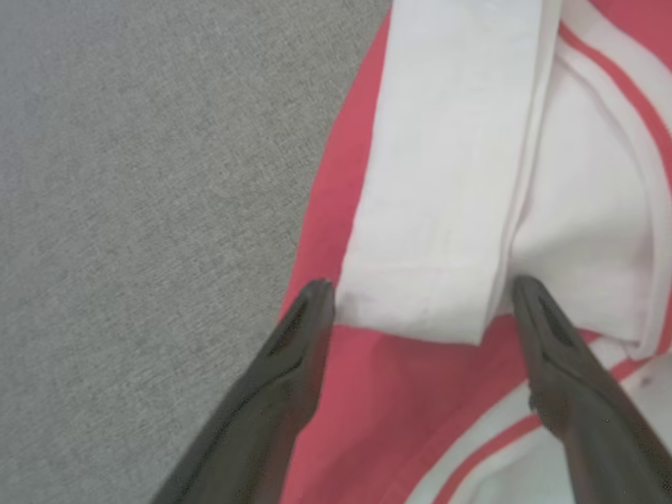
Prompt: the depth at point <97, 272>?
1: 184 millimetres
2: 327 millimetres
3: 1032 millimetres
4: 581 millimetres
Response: 1

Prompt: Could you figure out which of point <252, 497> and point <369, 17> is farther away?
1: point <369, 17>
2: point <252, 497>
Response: 1

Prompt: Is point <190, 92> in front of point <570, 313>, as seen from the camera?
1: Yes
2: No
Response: 2

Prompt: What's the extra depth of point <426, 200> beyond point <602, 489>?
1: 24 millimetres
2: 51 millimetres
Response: 2

